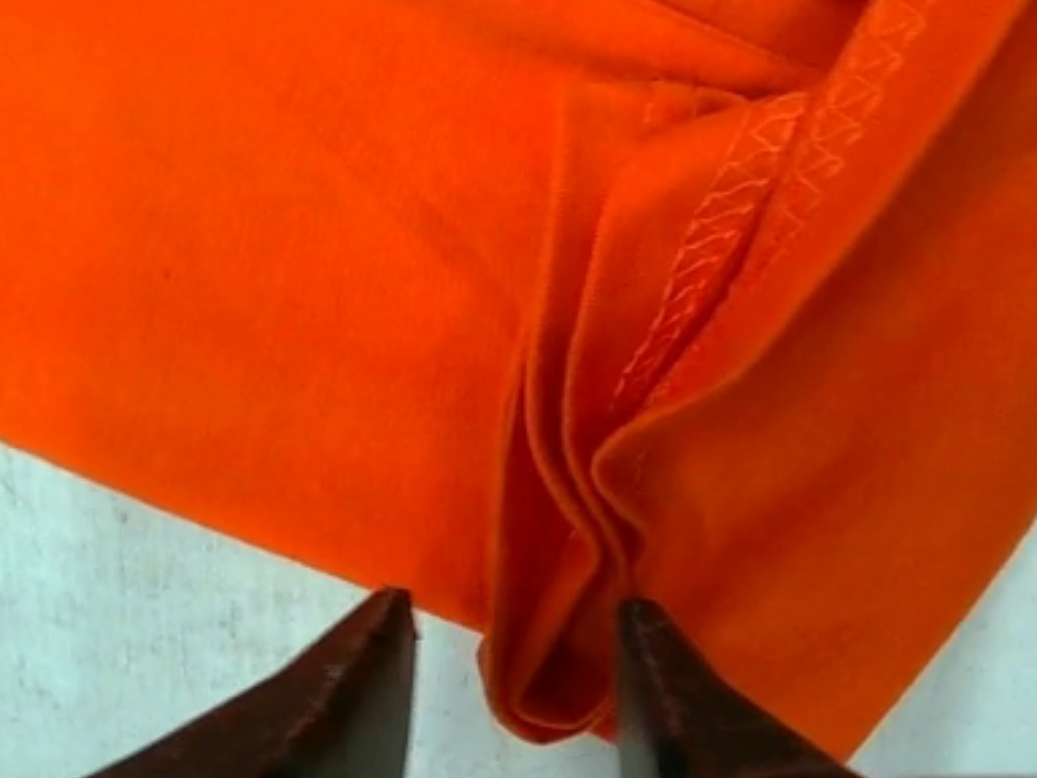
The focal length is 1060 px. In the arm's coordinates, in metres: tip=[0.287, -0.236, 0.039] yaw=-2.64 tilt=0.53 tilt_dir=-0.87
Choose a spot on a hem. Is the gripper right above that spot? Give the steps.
Hem: at (565, 625)
Where the gripper would land: (522, 589)
Gap right in the image ≈ 0.007 m
Gap up in the image ≈ -0.006 m
Image right, in the arm's axes = (cos(yaw), sin(yaw)) = (cos(-2.64), sin(-2.64)) = (-0.877, -0.481)
Image up, in the arm's axes = (-sin(yaw), cos(yaw)) = (0.481, -0.877)
Move = gap right * image right + gap up * image up = 0.007 * (-0.877, -0.481) + (-0.006) * (0.481, -0.877) = (-0.009, 0.002) m
Target = tip + move = (0.287, -0.236) + (-0.009, 0.002) = (0.278, -0.234) m
Length of the move = sqrt((-0.009)^2 + 0.002^2) = 0.009 m
Lined up (within 0.02 m)? 0.009 < 0.02, so yes
